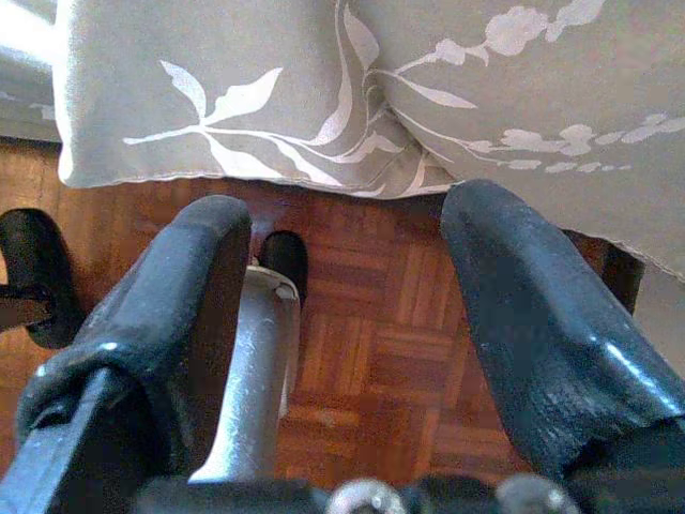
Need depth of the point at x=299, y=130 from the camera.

About 8.6 inches.

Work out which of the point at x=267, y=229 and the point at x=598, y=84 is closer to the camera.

The point at x=598, y=84.

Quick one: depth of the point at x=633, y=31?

About 6.4 inches.

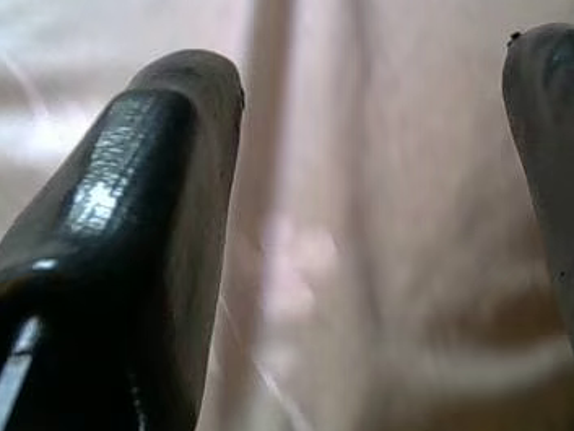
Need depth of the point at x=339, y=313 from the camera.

About 8.1 inches.

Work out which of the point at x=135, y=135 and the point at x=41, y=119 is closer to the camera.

The point at x=135, y=135.

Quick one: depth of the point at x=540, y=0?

About 9.7 inches.

